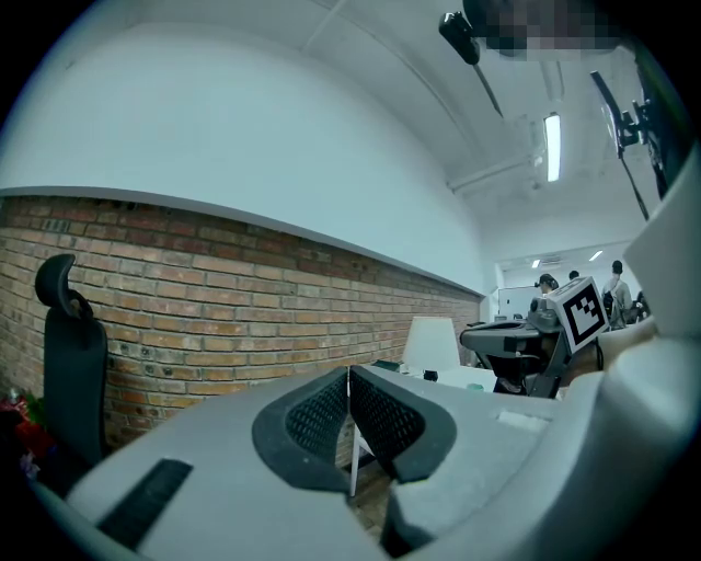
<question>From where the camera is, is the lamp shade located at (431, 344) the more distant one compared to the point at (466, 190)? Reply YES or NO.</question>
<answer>NO</answer>
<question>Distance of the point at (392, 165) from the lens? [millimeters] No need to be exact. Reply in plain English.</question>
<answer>That's 1083 millimetres.</answer>
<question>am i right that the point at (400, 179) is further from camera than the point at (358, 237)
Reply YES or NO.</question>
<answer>YES</answer>
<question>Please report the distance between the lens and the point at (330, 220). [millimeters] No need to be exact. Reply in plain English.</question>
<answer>Approximately 689 millimetres.</answer>
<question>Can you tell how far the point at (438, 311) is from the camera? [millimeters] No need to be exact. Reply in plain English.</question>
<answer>About 1554 millimetres from the camera.</answer>
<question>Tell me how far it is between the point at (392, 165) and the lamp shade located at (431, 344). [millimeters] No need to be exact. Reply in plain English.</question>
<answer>Roughly 1232 millimetres in a straight line.</answer>
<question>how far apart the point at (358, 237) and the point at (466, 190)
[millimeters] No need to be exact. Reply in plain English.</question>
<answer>They're about 2433 millimetres apart.</answer>
